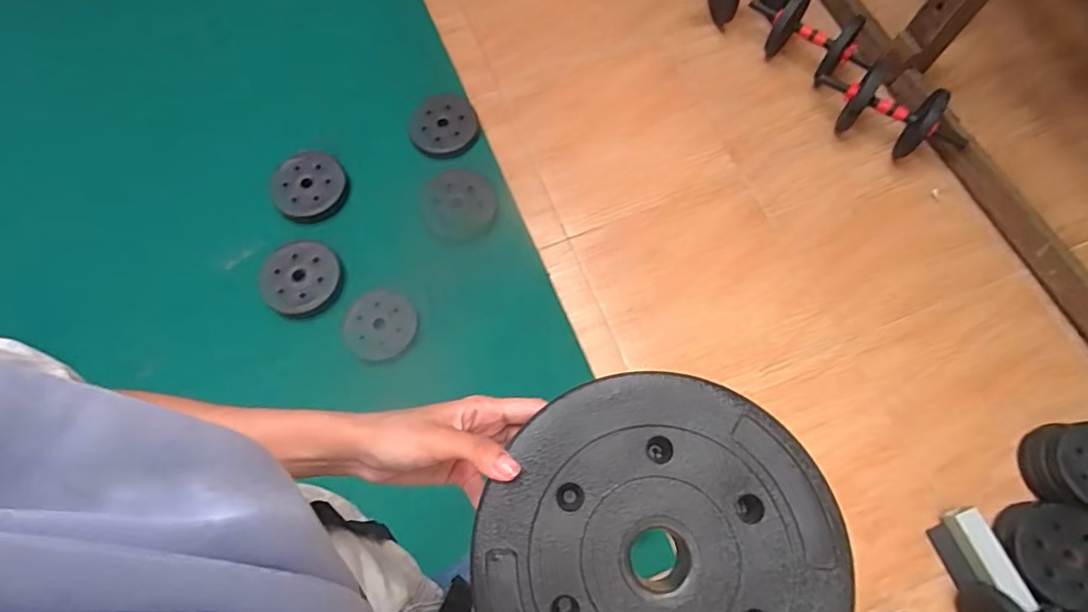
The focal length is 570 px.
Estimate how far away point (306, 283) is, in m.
1.321
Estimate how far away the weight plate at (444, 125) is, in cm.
149.4
